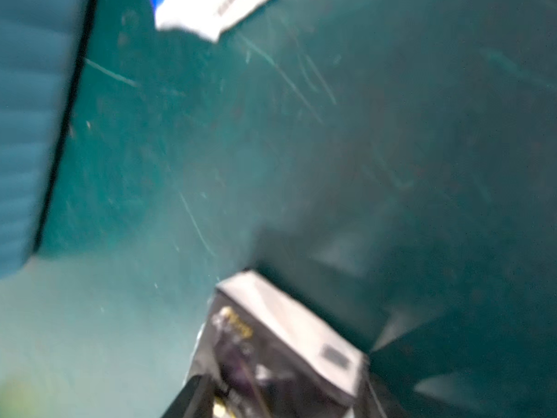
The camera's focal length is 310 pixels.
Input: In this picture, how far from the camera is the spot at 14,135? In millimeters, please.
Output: 124
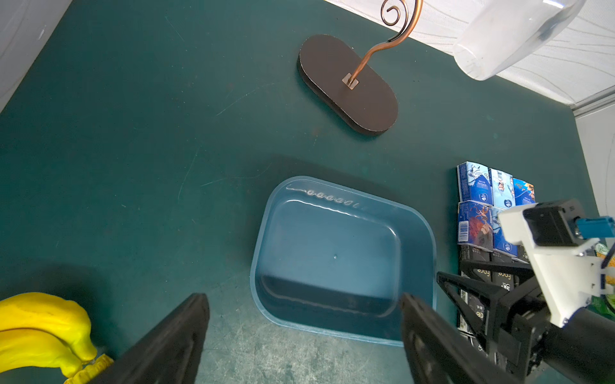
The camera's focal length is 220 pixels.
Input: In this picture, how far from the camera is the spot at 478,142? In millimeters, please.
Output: 459
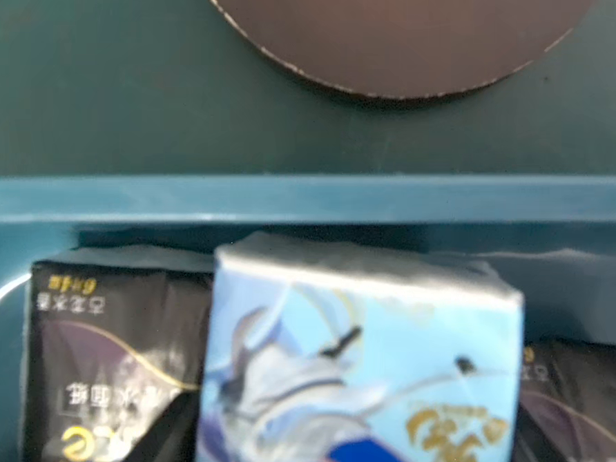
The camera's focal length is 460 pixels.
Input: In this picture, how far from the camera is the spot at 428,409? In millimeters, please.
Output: 75
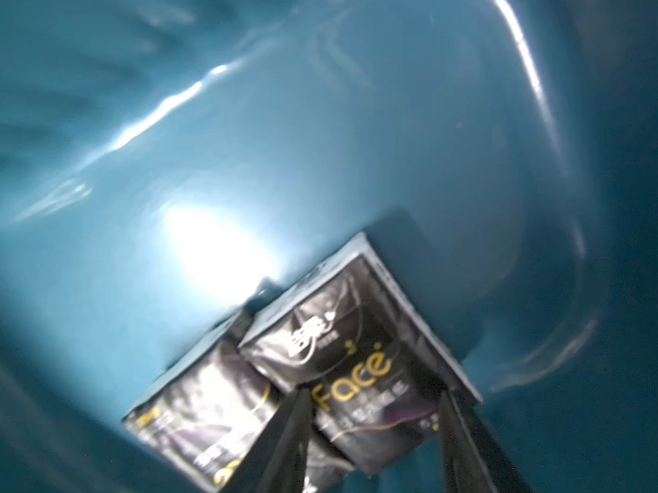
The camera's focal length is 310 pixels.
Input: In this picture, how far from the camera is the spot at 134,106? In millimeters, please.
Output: 104
